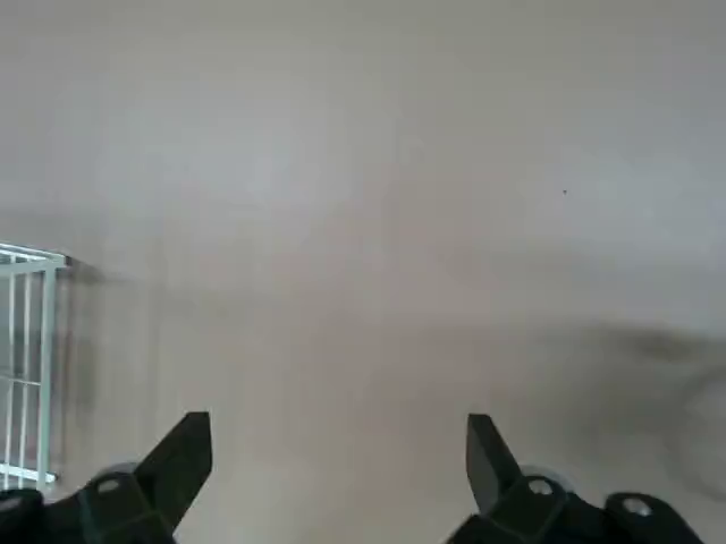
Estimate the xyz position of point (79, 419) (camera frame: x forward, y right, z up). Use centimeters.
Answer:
(56.1, -36.7, -18.3)

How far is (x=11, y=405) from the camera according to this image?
1.851 ft

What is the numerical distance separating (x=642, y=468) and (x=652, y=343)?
0.15m

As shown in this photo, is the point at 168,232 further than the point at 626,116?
Yes

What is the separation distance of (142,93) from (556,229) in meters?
0.48

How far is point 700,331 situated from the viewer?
46.6 centimetres

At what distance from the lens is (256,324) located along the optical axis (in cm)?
51.7

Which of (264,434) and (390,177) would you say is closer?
(390,177)

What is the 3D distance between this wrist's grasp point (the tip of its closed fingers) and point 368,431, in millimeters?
389

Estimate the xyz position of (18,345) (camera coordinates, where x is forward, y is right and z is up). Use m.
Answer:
(0.549, -0.436, -0.084)

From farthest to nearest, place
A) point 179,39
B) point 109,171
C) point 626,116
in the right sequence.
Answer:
1. point 109,171
2. point 179,39
3. point 626,116

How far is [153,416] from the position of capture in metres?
0.55

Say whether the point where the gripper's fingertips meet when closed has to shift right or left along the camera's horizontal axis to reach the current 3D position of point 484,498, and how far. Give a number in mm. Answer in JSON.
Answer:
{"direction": "right", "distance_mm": 41}

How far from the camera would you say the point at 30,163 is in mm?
516

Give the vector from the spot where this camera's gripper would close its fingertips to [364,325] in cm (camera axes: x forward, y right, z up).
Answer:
(34.8, 0.8, -0.4)

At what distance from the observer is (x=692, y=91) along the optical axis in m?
0.43

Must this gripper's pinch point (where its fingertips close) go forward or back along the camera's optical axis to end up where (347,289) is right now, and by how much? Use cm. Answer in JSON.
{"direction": "forward", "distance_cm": 34.3}

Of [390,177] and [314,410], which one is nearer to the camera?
[390,177]

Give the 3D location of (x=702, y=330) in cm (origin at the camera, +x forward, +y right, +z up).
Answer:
(46.6, 36.1, -5.6)

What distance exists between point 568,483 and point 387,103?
0.47 metres

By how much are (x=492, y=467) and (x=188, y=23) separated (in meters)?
0.54

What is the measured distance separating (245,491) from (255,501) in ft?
0.06

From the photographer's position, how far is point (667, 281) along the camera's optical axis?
462 mm

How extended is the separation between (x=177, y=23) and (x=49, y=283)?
341mm

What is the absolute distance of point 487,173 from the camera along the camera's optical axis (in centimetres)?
46.5

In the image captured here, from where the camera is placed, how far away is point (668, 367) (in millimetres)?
475

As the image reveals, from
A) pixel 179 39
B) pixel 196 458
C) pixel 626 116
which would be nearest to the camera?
pixel 196 458
